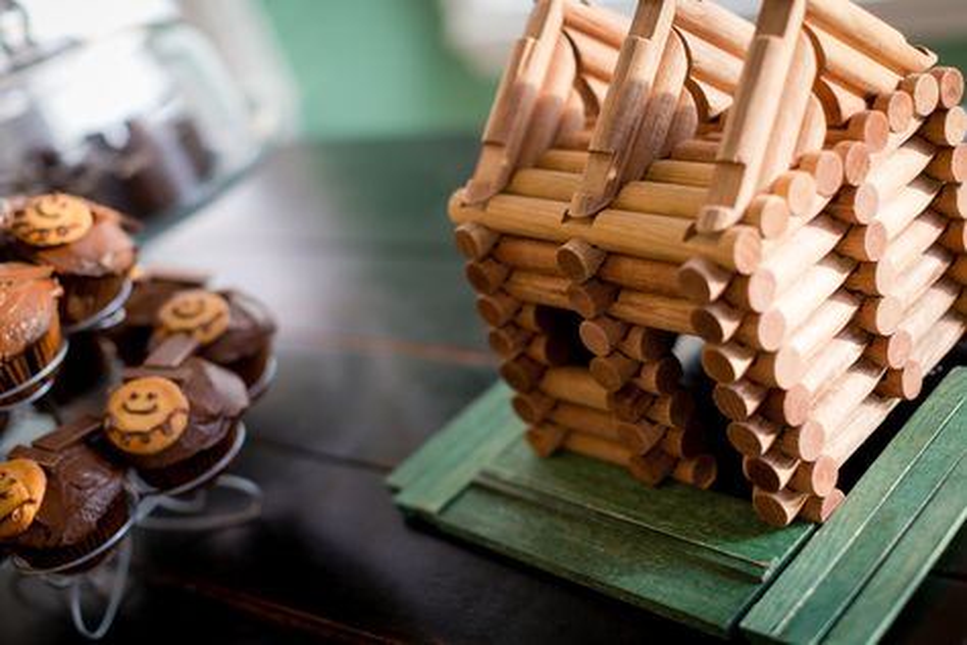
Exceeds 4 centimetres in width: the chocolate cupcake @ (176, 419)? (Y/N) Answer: Y
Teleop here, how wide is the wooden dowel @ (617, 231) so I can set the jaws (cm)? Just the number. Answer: 1.6
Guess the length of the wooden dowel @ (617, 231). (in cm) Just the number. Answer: 13.3
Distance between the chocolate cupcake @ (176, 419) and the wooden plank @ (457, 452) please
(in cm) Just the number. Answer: 15.9
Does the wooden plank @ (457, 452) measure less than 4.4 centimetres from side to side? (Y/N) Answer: Y
